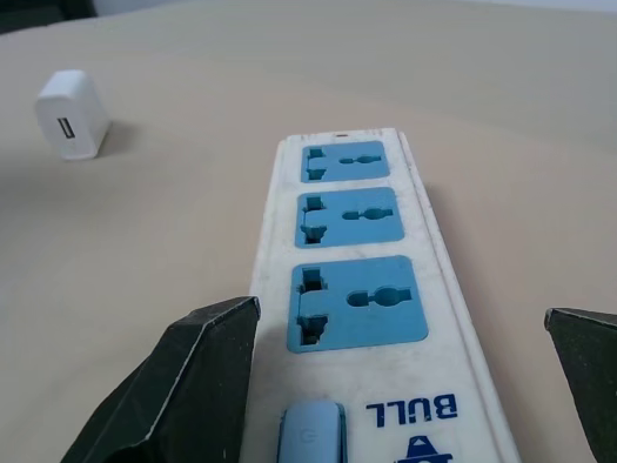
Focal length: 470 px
**Is it wrong to say that the blue switch sits right of the white charger from the camera's point of view?**
No.

**If a lid made to fit the blue switch were put over the white charger, would it be too small?**
Yes.

**If the blue switch were shoved straight toward the white charger, which way would it slide in the camera's view, left or right?**
Left.

**After turning the picture upside down, would the white charger end up nearer the bottom edge than the blue switch?**
Yes.

**Could a hand that only just wraps around the blue switch manage to wrap around the white charger?**
No.

**Pulled directly away from the camera, would the white charger lead the way ahead of the blue switch?**
Yes.

